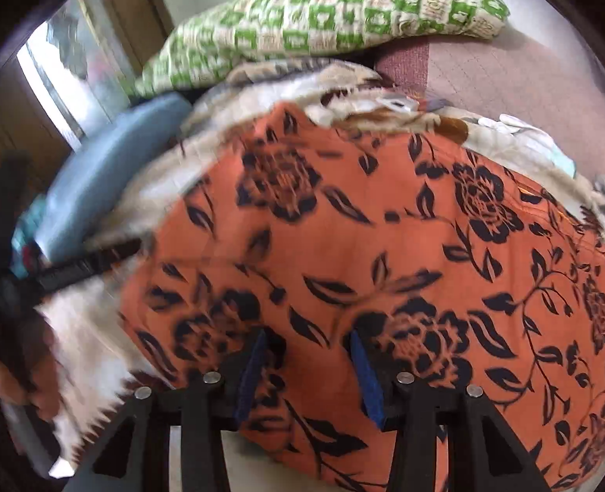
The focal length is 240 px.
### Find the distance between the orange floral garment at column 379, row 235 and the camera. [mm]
148

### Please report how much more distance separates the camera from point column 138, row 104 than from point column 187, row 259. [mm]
199

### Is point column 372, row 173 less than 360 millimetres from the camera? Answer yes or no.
Yes

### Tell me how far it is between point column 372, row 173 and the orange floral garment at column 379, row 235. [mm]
62

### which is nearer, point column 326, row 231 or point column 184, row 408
point column 184, row 408

